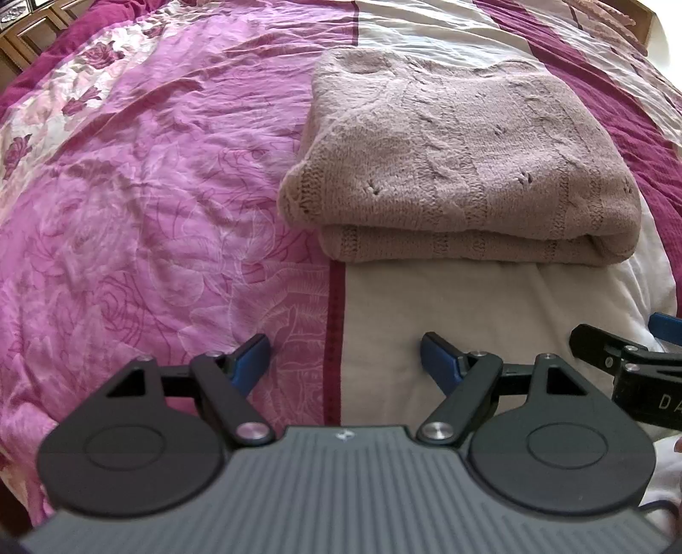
Query: Are the camera and point (571, 63) separated by more than 10 centimeters?
1: Yes
2: No
Result: 1
Query: depth check: point (194, 99) beyond point (528, 77)?
1: No
2: Yes
Result: 2
Query: Find the distance between point (247, 100) and the camera.
1: 145.6 centimeters
2: 85.3 centimeters
3: 29.3 centimeters
4: 50.0 centimeters
Result: 3
Query: Would point (567, 365) be more than 4 centimeters from the camera in this shot?
1: No
2: Yes
Result: 2
Query: Could you work out the distance between point (567, 365) and point (571, 63)?
1: 27.7 centimeters
2: 52.6 centimeters
Result: 2
